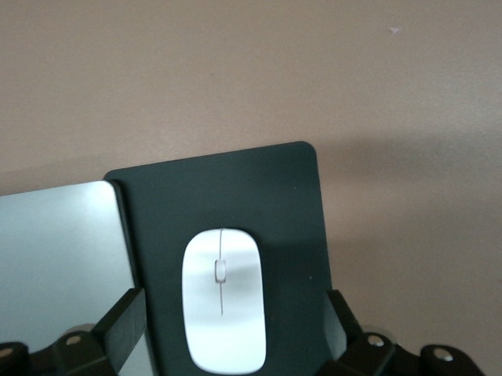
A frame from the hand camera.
**How far must you still advance to be level with the mouse @ x=223, y=299? Reply in plain English.**
The mouse @ x=223, y=299 is 5.0 centimetres ahead.

**How far must you still advance to be level with the silver slab @ x=55, y=251? Reply in plain English.**
The silver slab @ x=55, y=251 is 6.8 centimetres ahead.

**With a tolerance of 0.97 centimetres, is the gripper pointed at the mouse @ x=223, y=299?**
no

**Camera view: the silver slab @ x=55, y=251 left or right of the gripper? Reply in plain English.**
Pretty sure it's left.

**In the camera on the hand, the silver slab @ x=55, y=251 is how much up or down from the gripper center line? Reply in plain English.**
Move 1.1 centimetres up.

